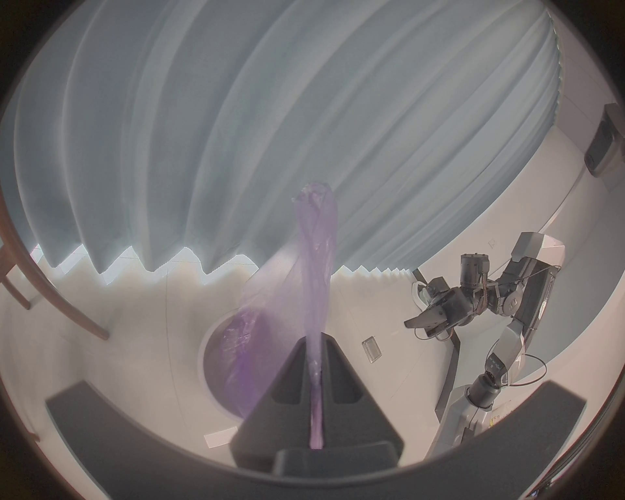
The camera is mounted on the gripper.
Query: What distance separates the spot at (215, 163) from the camera?
A. 28.7 cm
B. 15.0 cm
Result: A
Query: What distance separates the spot at (440, 159) from the camera?
A. 48.4 cm
B. 170.9 cm
C. 91.0 cm
D. 25.8 cm
Result: A
Query: What distance separates the spot at (354, 275) from the camera?
A. 51.4 cm
B. 214.8 cm
C. 105.1 cm
Result: C
